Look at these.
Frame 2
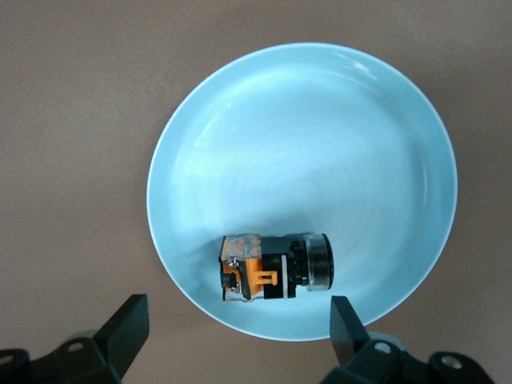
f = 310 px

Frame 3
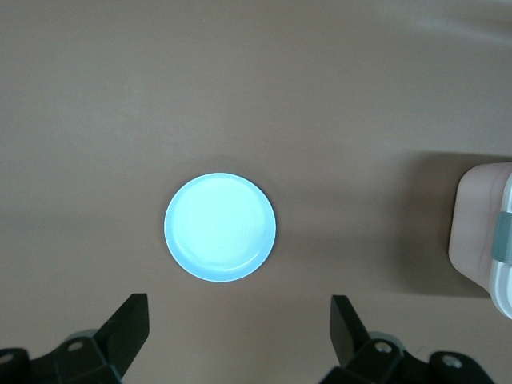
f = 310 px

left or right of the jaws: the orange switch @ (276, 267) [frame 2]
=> right
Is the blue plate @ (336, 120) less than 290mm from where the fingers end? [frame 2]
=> yep
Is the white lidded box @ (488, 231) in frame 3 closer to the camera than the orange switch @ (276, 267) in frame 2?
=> nope
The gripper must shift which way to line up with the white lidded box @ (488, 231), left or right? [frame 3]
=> right
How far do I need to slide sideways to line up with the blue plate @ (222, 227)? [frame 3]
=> left 53mm
